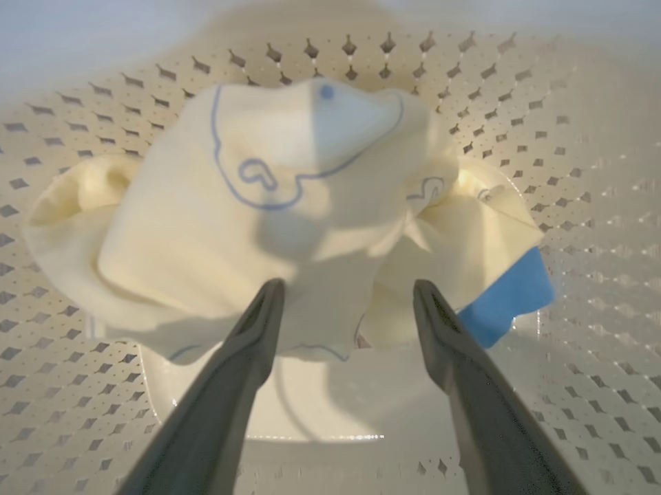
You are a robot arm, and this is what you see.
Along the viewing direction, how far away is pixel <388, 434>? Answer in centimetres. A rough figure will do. 21
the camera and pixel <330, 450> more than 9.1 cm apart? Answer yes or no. Yes
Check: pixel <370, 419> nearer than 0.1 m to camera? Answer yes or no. No
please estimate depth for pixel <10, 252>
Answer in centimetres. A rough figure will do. 18
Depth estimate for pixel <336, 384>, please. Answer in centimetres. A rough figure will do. 22
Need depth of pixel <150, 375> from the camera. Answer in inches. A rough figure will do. 9
